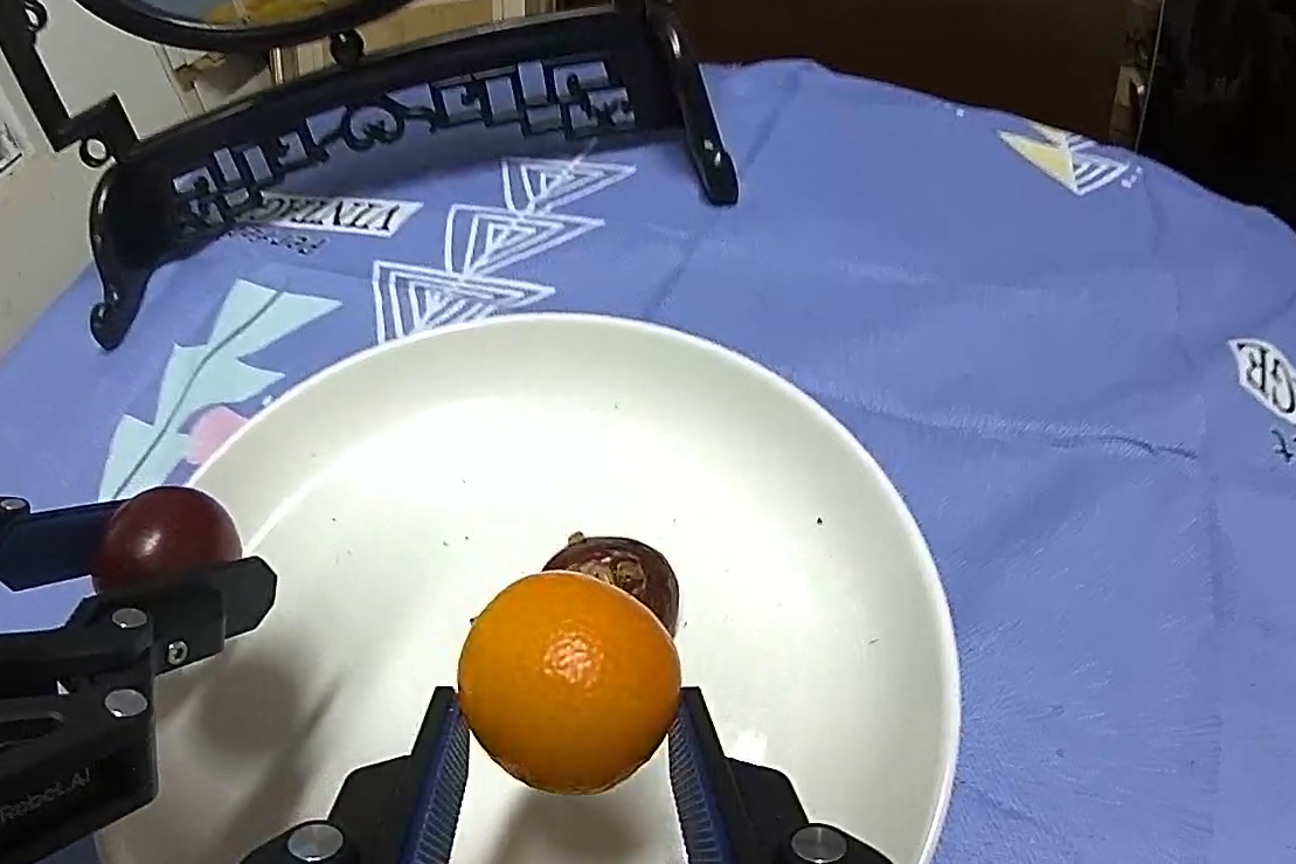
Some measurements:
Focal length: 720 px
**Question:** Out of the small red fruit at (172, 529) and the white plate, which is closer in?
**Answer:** Looks like the small red fruit.

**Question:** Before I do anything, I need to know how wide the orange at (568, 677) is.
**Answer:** Around 3.4 centimetres across.

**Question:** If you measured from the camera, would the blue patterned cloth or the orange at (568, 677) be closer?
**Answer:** That's the orange.

